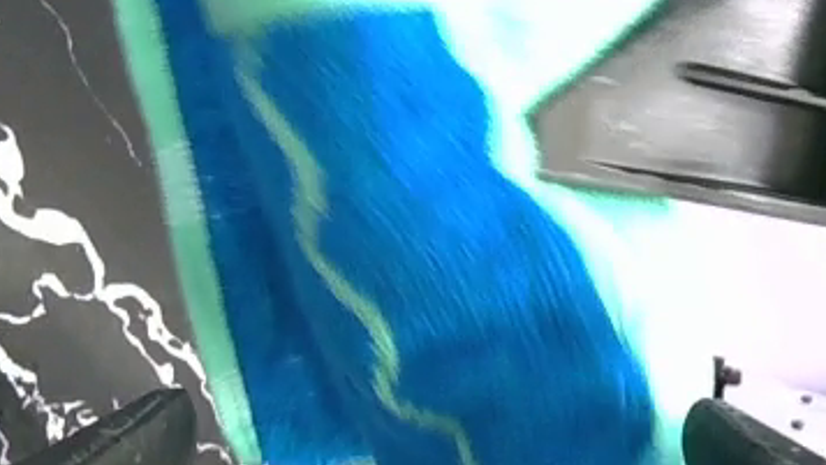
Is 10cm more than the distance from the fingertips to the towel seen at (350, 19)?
yes
